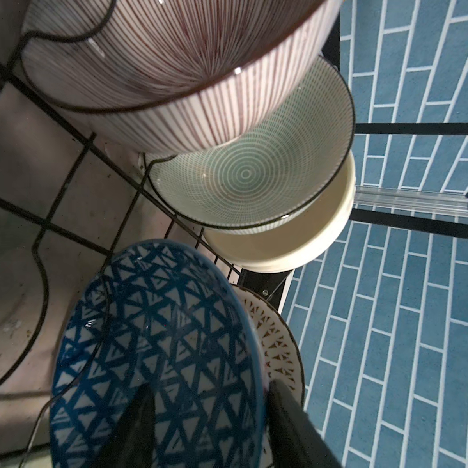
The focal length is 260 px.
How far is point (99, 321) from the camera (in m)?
0.142
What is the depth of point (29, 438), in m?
0.143
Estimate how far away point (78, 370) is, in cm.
13.7
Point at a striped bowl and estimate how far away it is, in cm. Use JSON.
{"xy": [186, 70], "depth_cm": 12.8}
